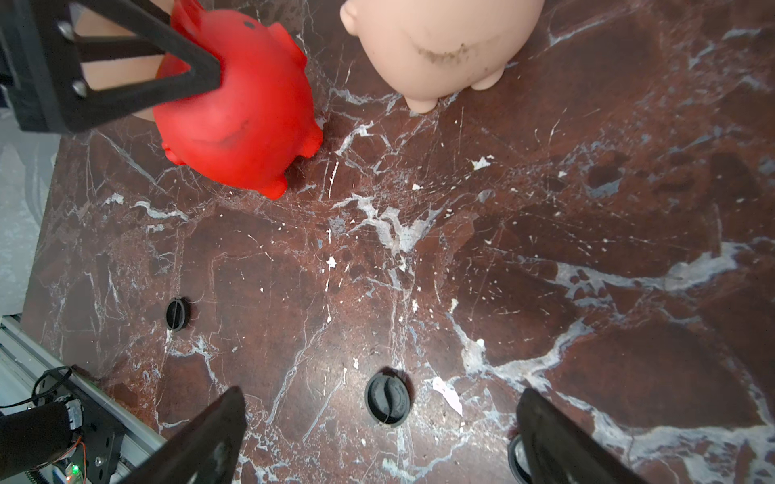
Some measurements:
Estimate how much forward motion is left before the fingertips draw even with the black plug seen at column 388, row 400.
7.5 cm along the approach axis.
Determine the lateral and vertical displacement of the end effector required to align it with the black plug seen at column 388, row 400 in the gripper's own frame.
Shift 0.6 cm right and 10.6 cm down.
